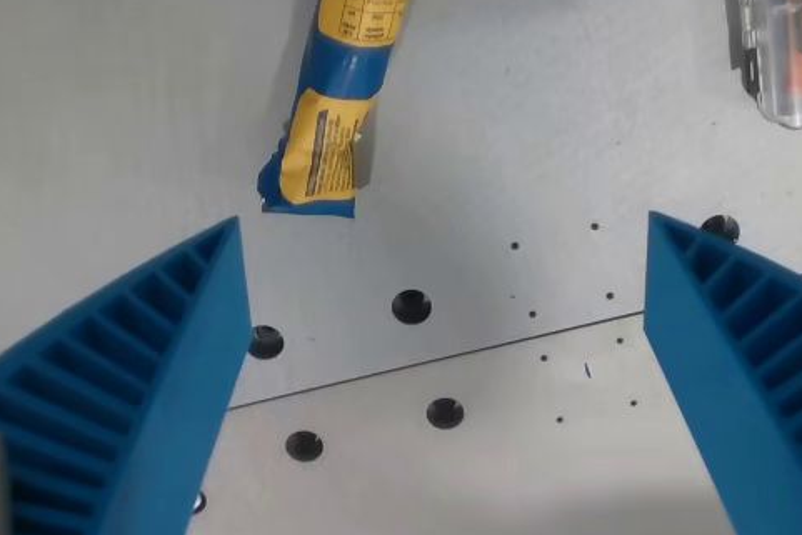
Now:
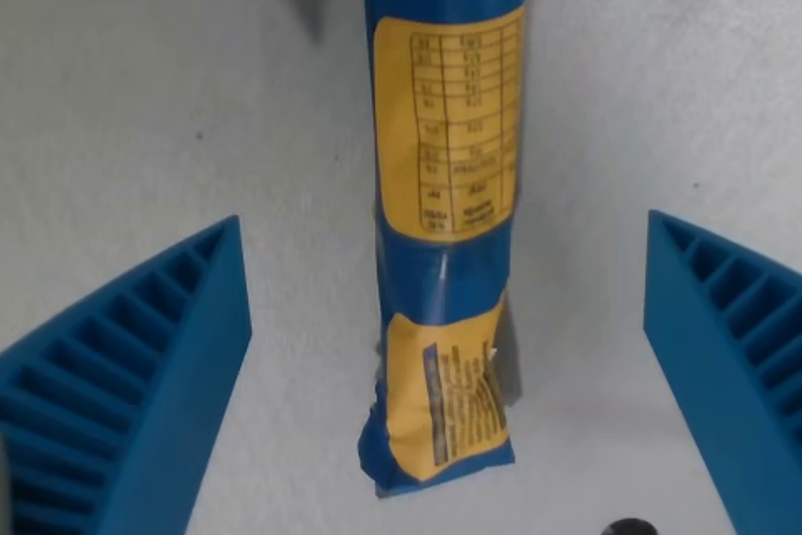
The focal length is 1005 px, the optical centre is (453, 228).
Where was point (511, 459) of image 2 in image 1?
[351, 216]
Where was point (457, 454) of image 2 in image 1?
[321, 192]
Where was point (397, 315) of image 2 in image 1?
[308, 90]
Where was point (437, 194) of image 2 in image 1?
[353, 13]
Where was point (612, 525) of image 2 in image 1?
[402, 295]
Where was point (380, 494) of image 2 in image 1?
[265, 209]
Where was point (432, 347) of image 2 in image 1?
[325, 112]
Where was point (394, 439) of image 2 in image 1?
[283, 173]
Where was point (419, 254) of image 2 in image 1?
[332, 49]
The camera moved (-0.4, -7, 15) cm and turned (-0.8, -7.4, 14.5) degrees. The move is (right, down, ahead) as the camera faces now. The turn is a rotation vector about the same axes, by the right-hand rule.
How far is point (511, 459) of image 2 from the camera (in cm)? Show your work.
Match in image 1: (351, 216)
Lens distortion: small
With the camera's turn undone = (351, 216) rotated by (0.8, 7.4, -14.5) degrees = (478, 212)
Shift in y = 212 - 459 = -247 px
Pixels from centre = 212 - 228 = -16 px
Depth = (focal length × move down - pixels from centre × move ahead) / shift = (1005 × (-7) - (-16) × 15) / (-247) = (-7035 - (-240)) / (-247) = -6795 / (-247) = 27.5 cm
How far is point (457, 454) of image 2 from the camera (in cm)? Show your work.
Match in image 1: (321, 192)
Lens distortion: small
With the camera's turn undone = (321, 192) rotated by (0.8, 7.4, -14.5) degrees = (444, 196)
Shift in y = 196 - 454 = -258 px
Pixels from centre = 196 - 228 = -32 px
Depth = (focal length × move down - pixels from centre × move ahead) / shift = (1005 × (-7) - (-32) × 15) / (-258) = (-7035 - (-480)) / (-258) = -6555 / (-258) = 25.4 cm
